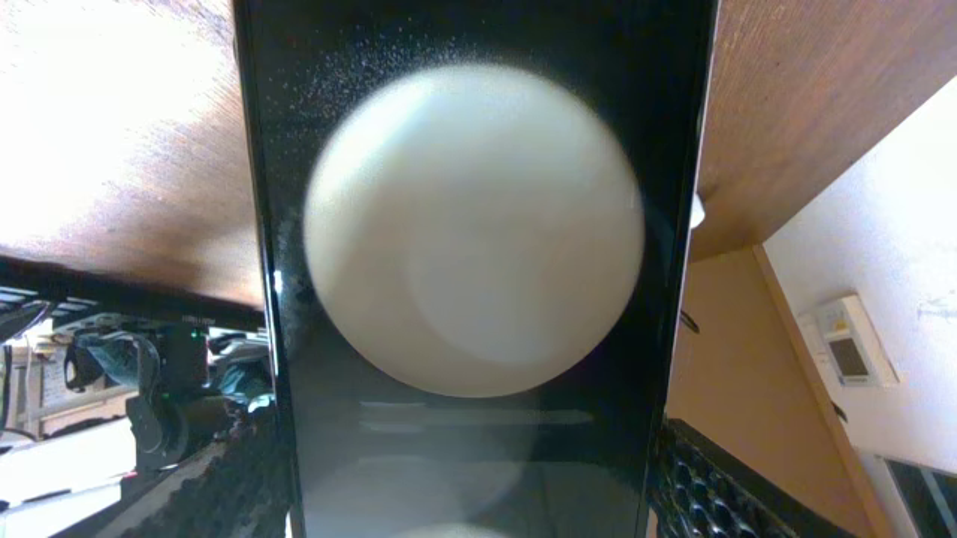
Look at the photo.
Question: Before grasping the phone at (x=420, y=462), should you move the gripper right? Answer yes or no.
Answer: No

